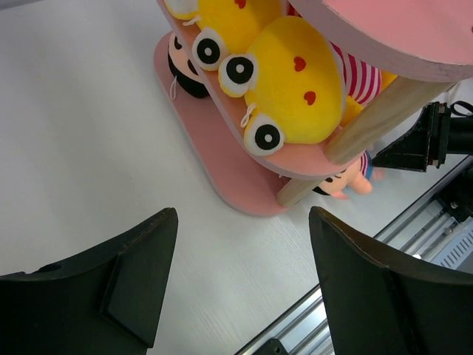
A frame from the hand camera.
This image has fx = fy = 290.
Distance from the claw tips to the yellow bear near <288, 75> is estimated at 14 centimeters.
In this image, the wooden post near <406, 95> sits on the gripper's right.
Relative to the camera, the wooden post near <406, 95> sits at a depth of 21 centimeters.
